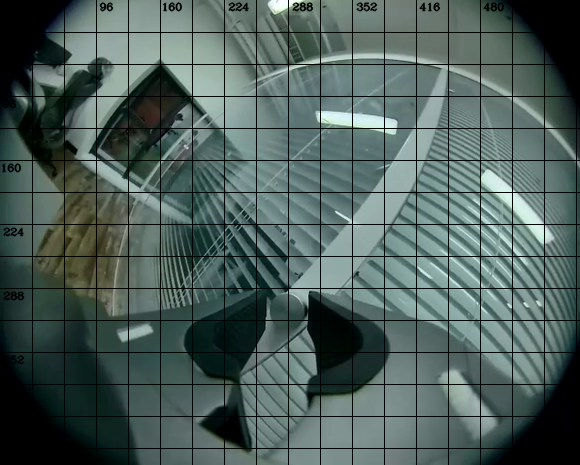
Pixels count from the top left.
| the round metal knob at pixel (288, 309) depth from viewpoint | 100 mm |
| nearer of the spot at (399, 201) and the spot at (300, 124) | the spot at (399, 201) |
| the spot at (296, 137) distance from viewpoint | 266 mm |
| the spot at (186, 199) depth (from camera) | 376 mm |
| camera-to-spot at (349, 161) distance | 187 mm |
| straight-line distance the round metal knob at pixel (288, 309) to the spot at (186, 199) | 463 mm |
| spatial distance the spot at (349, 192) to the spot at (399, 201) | 65 mm |
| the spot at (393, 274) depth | 114 mm |
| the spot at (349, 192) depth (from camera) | 166 mm |
